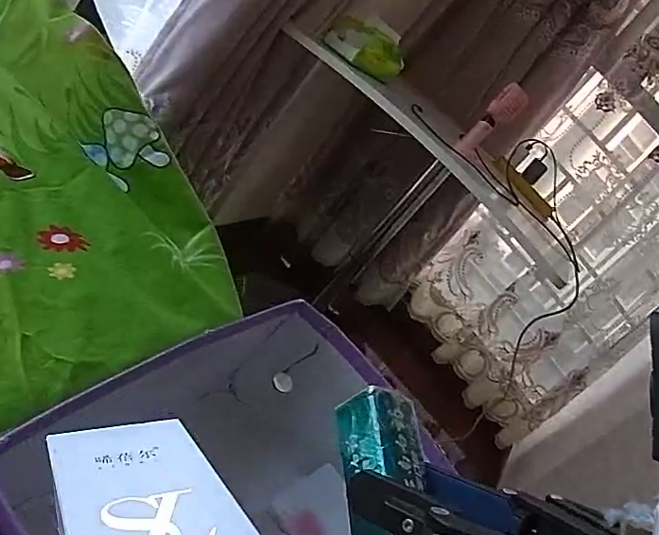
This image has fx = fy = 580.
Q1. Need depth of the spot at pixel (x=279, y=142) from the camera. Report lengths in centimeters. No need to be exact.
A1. 149 centimeters.

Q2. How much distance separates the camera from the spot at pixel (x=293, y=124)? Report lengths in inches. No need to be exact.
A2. 58 inches.

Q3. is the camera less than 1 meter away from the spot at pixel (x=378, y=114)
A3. No.

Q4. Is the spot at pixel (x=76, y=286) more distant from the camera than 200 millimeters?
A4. Yes.

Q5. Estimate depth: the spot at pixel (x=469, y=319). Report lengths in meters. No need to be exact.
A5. 1.78 meters.

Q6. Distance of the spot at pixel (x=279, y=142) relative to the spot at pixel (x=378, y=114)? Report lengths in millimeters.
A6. 324 millimeters.

